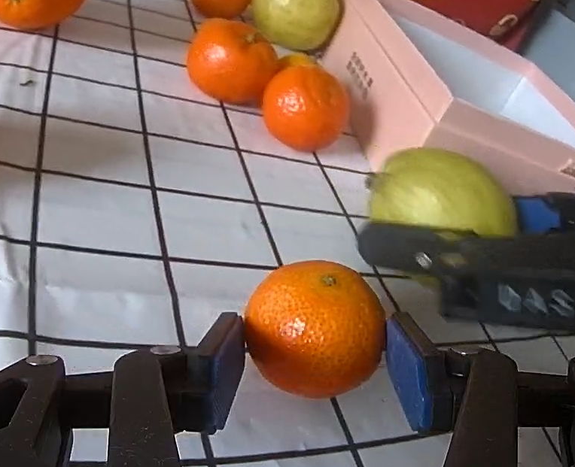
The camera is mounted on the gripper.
Input: Let me know whether the spot at pixel [137, 19] is farther from the camera than 8 inches. Return a boolean.
Output: true
Input: What's the depth of the spot at pixel [122, 388] in this frame? [inches] Leave out the unit.
Output: 3.4
Input: Of the spot at pixel [451, 30] and the spot at pixel [184, 220], which sits deeper in the scene?
Output: spot at pixel [451, 30]
Input: Is the separation between the spot at pixel [574, 352] and the camera under 8 inches? Return a boolean.
Output: false
Input: Could you tell me how far apart the spot at pixel [574, 352] and the spot at pixel [122, 388] really are? [inches] Leave out the unit.
Output: 10.0
Input: Tell me how much more distant the spot at pixel [339, 192] is than the spot at pixel [435, 325]. [inches] Leave out the unit.
Output: 2.0
Input: Could you tell me how far apart the spot at pixel [184, 220] and the spot at pixel [435, 325] really are? [inches] Leave out the unit.
Output: 4.5
Input: Distance of the spot at pixel [339, 192] relative to the spot at pixel [451, 30]? [inches] Leave out the unit.
Output: 9.4
